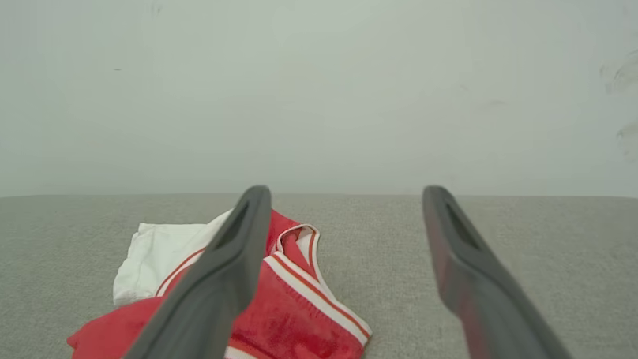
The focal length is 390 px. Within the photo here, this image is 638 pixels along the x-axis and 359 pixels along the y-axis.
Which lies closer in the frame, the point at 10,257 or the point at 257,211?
the point at 257,211

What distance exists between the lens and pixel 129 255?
395 mm

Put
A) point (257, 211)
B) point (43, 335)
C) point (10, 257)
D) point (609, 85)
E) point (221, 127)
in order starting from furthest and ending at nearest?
1. point (221, 127)
2. point (609, 85)
3. point (10, 257)
4. point (43, 335)
5. point (257, 211)

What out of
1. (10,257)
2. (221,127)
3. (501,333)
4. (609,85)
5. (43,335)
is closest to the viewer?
(501,333)

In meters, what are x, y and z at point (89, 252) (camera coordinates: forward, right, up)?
(0.419, -0.243, -0.077)

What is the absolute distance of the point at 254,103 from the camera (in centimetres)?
67.1

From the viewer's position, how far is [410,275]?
1.060ft

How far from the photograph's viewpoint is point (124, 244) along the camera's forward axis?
0.427m

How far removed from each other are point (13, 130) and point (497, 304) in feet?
3.292

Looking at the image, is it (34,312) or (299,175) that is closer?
(34,312)

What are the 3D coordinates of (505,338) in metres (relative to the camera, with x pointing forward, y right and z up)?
(0.064, 0.032, -0.027)

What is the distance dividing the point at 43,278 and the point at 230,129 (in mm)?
387

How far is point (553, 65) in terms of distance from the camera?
0.543 metres

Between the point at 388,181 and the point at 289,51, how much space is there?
0.912ft

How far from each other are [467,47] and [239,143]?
0.418m

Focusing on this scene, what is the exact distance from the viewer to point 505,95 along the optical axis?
0.576 m

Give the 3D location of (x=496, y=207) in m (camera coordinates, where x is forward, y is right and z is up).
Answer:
(0.425, 0.202, -0.032)

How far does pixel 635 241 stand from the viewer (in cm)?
33.9

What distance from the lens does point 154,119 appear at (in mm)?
726

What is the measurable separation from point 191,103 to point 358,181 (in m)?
0.328

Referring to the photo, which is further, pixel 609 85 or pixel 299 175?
pixel 299 175

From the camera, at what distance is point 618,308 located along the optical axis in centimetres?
26.8

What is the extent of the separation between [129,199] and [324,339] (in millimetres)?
437
